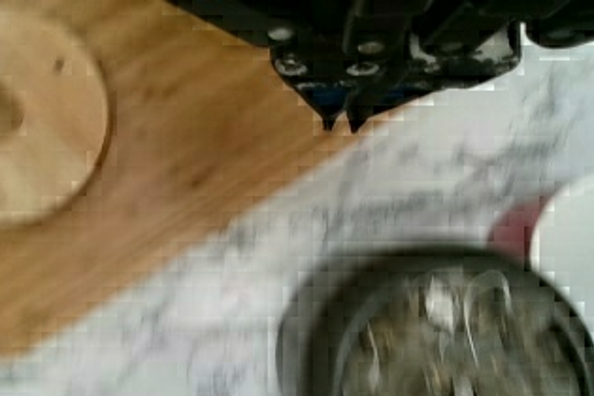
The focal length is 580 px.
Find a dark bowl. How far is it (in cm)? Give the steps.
Location: (310, 349)
Edge pixels: (306, 348), (593, 348)
Size in pixels = 593 − 306 = 287 px
Real size ≈ 14.5 cm
Depth = focal length × real size / size in pixels = 580 × 14.5 / 287 = 29.3 cm
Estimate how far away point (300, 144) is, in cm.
43.0
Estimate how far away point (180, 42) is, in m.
0.430
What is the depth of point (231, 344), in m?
0.430
